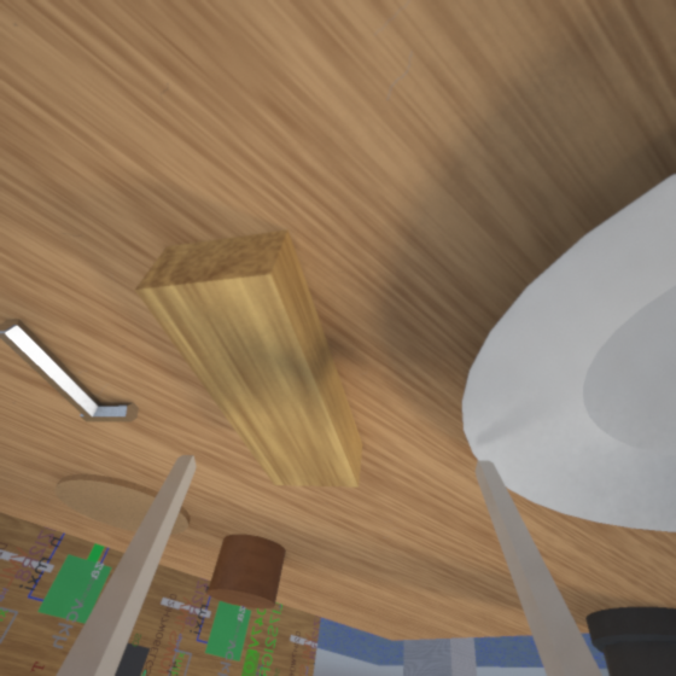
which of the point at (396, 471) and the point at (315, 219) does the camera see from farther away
point at (396, 471)

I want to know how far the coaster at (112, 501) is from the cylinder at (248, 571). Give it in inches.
4.0

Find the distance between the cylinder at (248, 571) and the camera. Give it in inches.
11.2

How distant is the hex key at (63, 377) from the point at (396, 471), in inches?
6.1

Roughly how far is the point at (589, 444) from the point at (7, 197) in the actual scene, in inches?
8.2

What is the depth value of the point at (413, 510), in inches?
9.2

